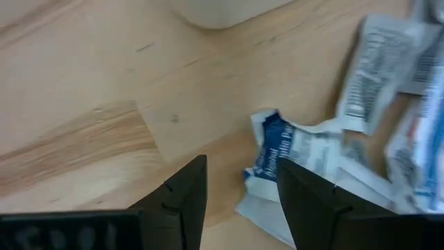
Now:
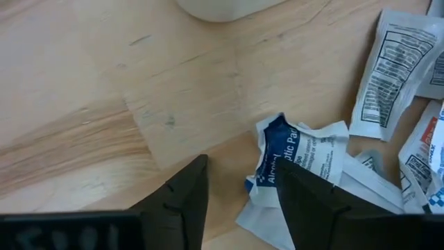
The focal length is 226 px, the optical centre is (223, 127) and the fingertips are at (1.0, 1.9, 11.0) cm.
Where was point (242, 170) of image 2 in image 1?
[240, 162]
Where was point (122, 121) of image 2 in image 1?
[132, 120]
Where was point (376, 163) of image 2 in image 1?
[361, 156]
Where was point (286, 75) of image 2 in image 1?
[279, 75]
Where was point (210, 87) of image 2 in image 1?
[209, 88]
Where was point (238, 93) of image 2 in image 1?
[235, 92]
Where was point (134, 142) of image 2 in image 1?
[143, 137]
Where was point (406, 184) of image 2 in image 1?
[394, 177]
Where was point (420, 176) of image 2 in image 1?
[408, 169]
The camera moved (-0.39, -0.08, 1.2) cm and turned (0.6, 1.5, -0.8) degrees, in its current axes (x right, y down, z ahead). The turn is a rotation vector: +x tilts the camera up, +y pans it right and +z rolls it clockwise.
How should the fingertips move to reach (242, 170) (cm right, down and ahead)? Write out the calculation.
Match in image 1: (240, 162)
Lens distortion: small
Without the rotation = (240, 162) rotated by (-0.6, -1.5, 0.8) degrees = (234, 165)
Disparity in x = 234 - 242 = -8 px, too small to triangulate
Estimated depth ≈ 11.2 cm
Right of the camera = (x - centre x) × depth / focal length = (242 - 223) × 11.2 / 226 = 0.9 cm
Down from the camera = (y - centre y) × depth / focal length = (170 - 127) × 11.2 / 226 = 2.1 cm
Offset = (right, down, depth) - fingertips = (0.9, 2.1, 11.2) - (1.0, 1.9, 11.0) = (-0.1, 0.2, 0.2) cm
Would the fingertips close on that exact spot? yes
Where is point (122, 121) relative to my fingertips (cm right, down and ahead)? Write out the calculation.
Match in image 1: (132, 120)
Lens distortion: small
Without the rotation = (132, 120) rotated by (-0.6, -1.5, 0.8) degrees = (125, 121)
Disparity in x = 125 - 122 = 3 px, too small to triangulate
Estimated depth ≈ 10.7 cm
Right of the camera = (x - centre x) × depth / focal length = (122 - 223) × 10.7 / 226 = -4.8 cm
Down from the camera = (y - centre y) × depth / focal length = (121 - 127) × 10.7 / 226 = -0.3 cm
Offset = (right, down, depth) - fingertips = (-4.8, -0.3, 10.7) - (1.0, 1.9, 11.0) = (-5.8, -2.2, -0.3) cm
Would the fingertips close on that exact spot? no
